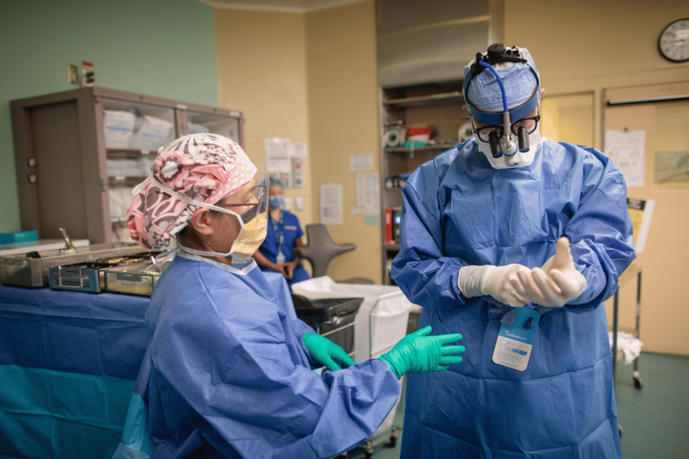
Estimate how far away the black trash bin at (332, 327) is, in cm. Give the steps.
Edges: (292, 299), (363, 299)
Real size ~ 31.9 cm
Size in the image = 363 - 292 = 71 px
Focal length ~ 450 px
Distance = focal length * real size / size in the image = 450 * 31.9 / 71 = 202.2 cm
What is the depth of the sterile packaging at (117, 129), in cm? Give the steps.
Edges: (119, 110), (119, 148)
Real size ~ 26.1 cm
Size in the image = 148 - 110 = 38 px
Distance = focal length * real size / size in the image = 450 * 26.1 / 38 = 309.1 cm
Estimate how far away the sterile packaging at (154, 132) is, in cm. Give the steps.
Edges: (159, 118), (144, 149)
Real size ~ 25.5 cm
Size in the image = sqrt((159 - 144)**2 + (149 - 118)**2) = 34 px
Distance = focal length * real size / size in the image = 450 * 25.5 / 34 = 337.5 cm
